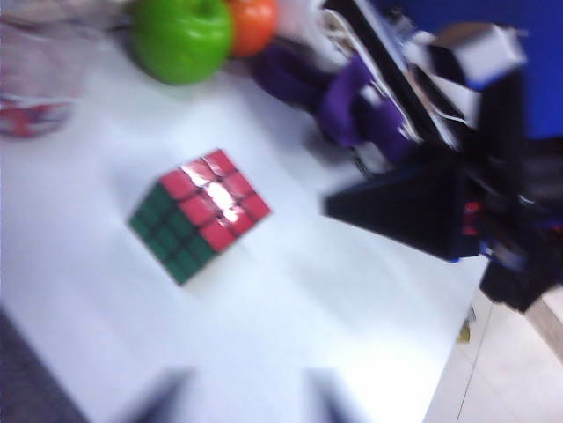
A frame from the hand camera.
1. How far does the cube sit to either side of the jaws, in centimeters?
About 4.5 cm to the left, I think.
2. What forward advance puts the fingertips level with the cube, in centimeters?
Close to 14.3 cm.
